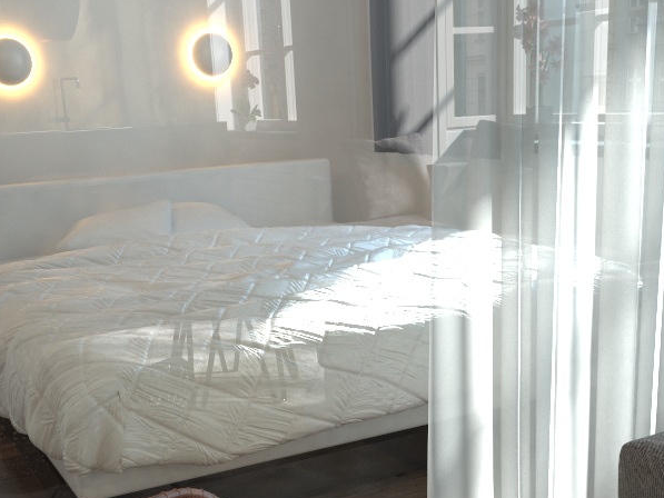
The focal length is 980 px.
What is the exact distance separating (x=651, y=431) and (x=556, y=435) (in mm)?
279

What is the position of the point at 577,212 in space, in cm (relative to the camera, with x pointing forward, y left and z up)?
(203, -50, 7)

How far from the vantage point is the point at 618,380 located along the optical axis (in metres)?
2.14

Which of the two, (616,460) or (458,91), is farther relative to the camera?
(616,460)

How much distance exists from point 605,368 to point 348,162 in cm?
78

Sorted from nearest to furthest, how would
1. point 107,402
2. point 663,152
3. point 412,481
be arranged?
point 107,402 < point 412,481 < point 663,152

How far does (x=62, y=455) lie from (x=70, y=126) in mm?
525

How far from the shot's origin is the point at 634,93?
6.74 ft

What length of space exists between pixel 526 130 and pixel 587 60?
7.6 inches

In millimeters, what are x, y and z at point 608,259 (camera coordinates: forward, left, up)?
(2082, -581, -23)

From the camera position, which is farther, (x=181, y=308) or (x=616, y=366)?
(x=616, y=366)

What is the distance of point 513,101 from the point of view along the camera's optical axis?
192 cm

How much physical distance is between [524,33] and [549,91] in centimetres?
12

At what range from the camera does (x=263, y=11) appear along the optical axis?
1.66m

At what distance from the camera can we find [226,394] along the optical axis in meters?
1.71

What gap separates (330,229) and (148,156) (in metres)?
0.35

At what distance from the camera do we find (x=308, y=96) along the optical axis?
1719 millimetres

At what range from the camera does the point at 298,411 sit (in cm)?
178

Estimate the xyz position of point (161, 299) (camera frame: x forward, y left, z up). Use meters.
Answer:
(1.63, 0.28, -0.08)

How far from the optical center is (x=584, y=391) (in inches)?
82.7

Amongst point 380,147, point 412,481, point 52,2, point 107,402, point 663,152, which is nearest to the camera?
point 52,2

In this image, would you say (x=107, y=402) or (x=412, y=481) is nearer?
(x=107, y=402)

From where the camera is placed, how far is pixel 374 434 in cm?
186
